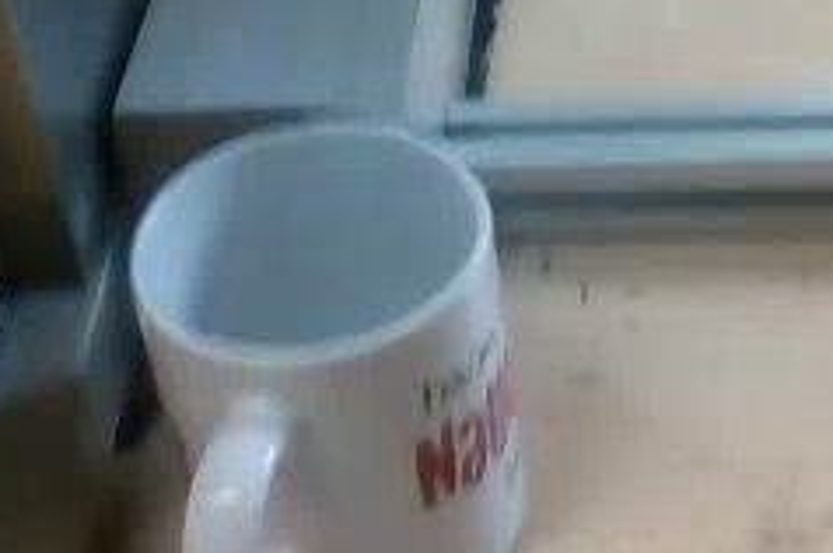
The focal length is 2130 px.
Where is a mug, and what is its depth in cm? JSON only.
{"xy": [348, 362], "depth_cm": 44.0}
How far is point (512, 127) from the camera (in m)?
0.602
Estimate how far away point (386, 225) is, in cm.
50.1
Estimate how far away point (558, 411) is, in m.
0.546
